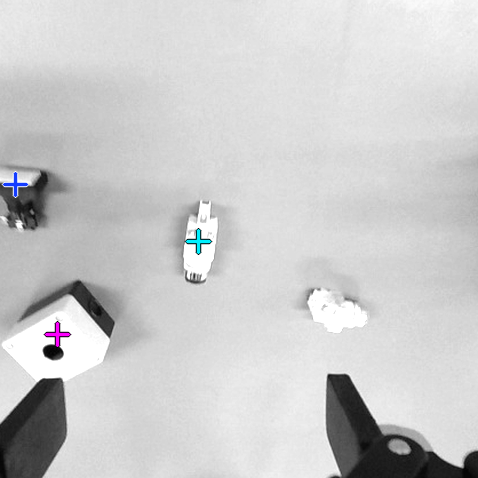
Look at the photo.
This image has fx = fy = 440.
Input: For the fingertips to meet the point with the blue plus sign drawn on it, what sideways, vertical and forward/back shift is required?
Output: left: 7.3 inches, up: 2.8 inches and forward: 10.0 inches
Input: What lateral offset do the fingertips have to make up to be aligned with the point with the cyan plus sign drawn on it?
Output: left: 0.7 inches
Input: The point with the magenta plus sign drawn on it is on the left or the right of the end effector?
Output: left
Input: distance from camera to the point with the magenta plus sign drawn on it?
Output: 17.3 inches
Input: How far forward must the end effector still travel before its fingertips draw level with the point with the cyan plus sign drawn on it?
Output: 10.8 inches
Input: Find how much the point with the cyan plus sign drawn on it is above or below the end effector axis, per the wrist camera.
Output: up: 0.6 inches
